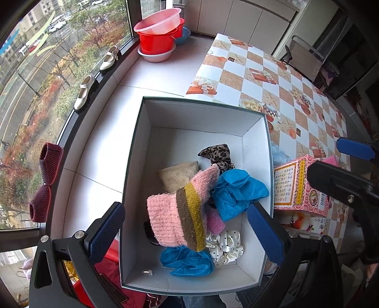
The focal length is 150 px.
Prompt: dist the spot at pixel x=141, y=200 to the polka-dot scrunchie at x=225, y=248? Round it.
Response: 17 centimetres

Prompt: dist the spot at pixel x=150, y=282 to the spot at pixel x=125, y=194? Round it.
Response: 14 centimetres

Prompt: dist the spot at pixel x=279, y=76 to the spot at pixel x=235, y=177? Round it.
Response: 47 centimetres

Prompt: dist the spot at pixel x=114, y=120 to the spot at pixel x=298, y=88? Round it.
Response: 103 centimetres

